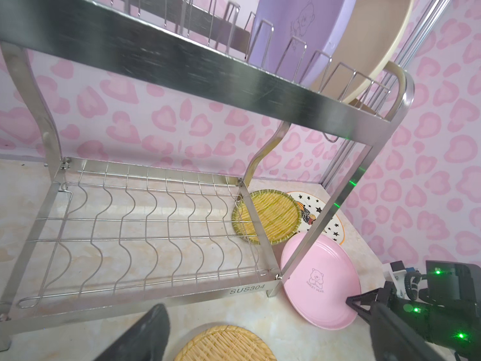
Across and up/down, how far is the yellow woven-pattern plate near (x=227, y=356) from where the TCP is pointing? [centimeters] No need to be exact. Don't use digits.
left: six centimetres; down: twenty-seven centimetres
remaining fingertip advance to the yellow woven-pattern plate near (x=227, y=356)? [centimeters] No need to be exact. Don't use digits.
thirteen centimetres
